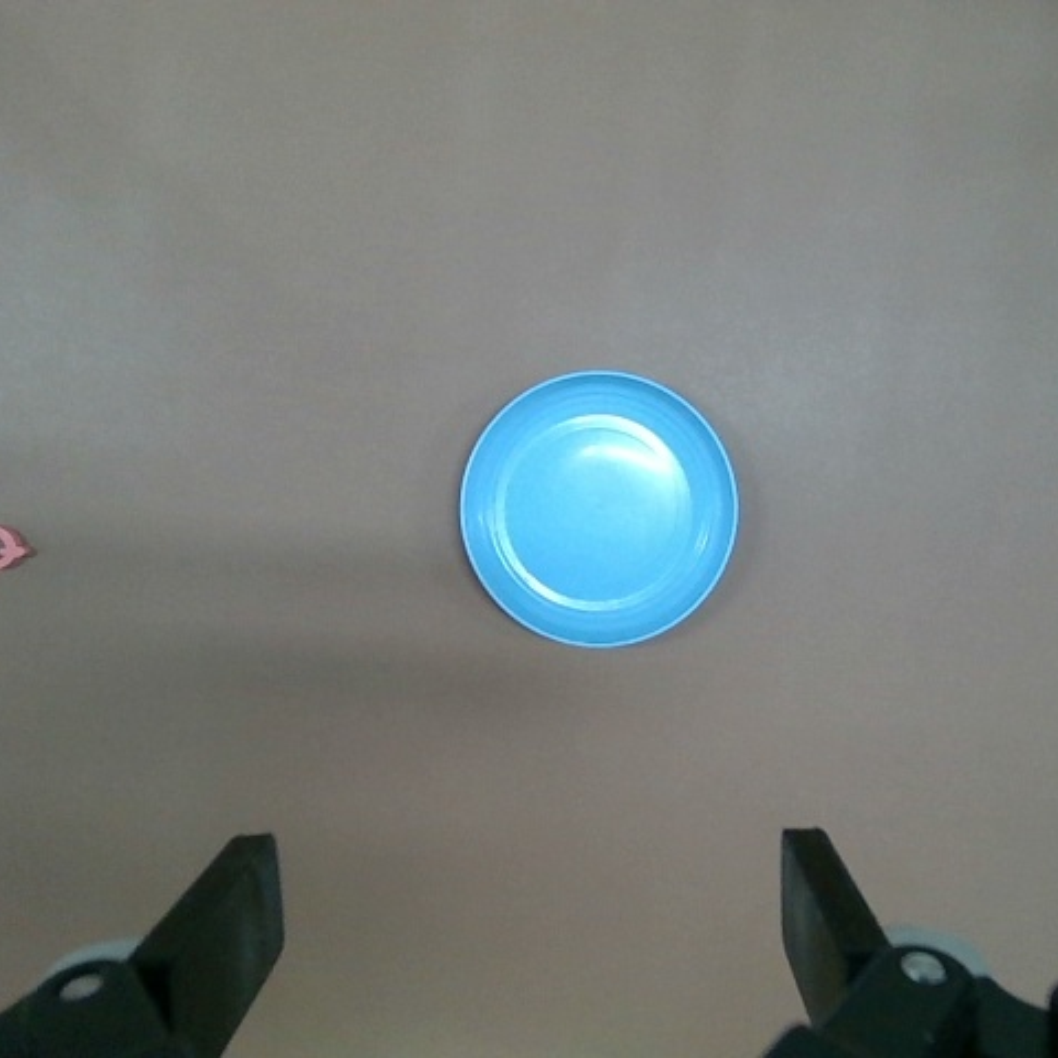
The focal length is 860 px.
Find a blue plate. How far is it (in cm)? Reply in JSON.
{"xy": [600, 505], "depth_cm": 62.7}
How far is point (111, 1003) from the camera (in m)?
0.10
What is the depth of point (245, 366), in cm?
62.5
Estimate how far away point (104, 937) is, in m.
0.67
